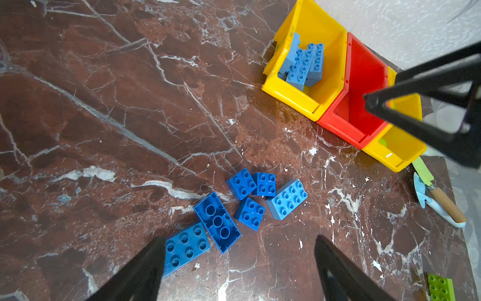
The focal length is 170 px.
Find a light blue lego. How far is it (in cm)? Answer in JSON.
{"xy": [291, 196], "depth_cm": 26.6}
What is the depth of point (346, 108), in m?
0.400
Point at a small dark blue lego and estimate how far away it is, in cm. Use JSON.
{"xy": [209, 209], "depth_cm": 21.7}
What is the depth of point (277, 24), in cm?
37.7
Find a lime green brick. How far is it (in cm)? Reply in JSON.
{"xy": [438, 286], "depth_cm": 36.1}
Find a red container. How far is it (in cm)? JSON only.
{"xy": [344, 127], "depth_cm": 32.3}
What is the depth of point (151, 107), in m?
0.235
